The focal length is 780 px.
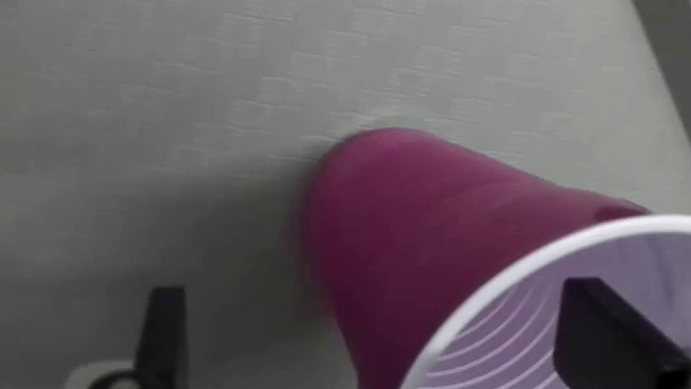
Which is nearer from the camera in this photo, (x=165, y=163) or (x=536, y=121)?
(x=165, y=163)

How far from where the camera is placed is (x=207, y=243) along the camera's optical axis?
26.1 centimetres

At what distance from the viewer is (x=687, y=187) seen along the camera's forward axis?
309 mm

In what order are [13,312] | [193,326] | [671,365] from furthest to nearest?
[193,326] > [13,312] > [671,365]

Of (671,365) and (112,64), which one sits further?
(112,64)

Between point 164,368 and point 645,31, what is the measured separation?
0.712 ft

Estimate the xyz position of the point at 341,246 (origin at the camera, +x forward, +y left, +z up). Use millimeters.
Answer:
(205, 1, -14)

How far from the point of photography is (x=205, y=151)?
0.249 metres

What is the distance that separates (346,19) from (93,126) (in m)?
0.085

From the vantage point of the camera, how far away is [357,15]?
0.247 meters

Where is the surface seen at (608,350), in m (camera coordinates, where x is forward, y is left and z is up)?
(0.149, -0.047, -0.029)

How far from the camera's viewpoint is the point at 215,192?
0.255 metres

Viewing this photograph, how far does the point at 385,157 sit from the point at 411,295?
7.6 cm

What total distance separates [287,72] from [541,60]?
8.6 centimetres

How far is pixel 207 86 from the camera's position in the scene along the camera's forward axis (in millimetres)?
241

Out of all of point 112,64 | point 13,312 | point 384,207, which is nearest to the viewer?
point 384,207

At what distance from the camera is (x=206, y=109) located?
0.799 feet

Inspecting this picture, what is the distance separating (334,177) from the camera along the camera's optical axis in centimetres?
23.9

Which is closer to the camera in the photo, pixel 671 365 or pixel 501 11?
pixel 671 365

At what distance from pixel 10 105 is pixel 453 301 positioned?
0.499ft

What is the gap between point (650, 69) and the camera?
285mm

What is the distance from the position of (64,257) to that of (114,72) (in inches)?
2.55

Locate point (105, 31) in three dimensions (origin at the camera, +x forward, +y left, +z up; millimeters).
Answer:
(225, 71, 48)
